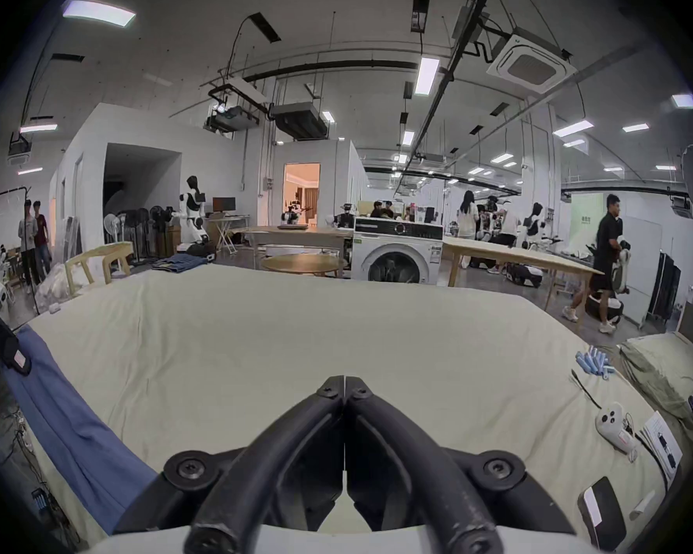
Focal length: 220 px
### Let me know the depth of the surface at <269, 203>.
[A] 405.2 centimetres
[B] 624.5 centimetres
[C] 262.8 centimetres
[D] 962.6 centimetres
[B]

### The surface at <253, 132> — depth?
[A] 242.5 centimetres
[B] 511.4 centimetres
[B]

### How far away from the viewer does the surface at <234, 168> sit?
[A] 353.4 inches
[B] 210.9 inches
[B]

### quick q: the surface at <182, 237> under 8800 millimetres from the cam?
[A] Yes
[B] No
[A]

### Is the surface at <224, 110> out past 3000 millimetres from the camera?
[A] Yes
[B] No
[A]

